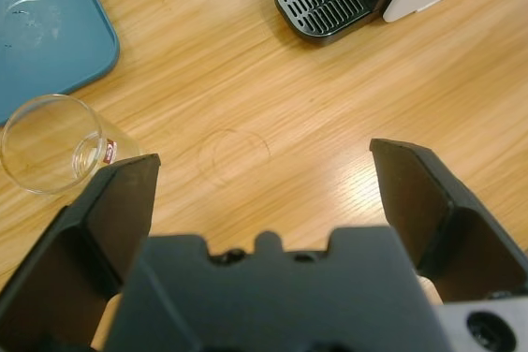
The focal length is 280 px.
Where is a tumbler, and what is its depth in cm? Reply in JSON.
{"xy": [49, 144], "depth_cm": 28.0}
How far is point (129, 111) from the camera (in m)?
0.29
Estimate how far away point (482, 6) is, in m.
0.31
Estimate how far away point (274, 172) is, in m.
0.28
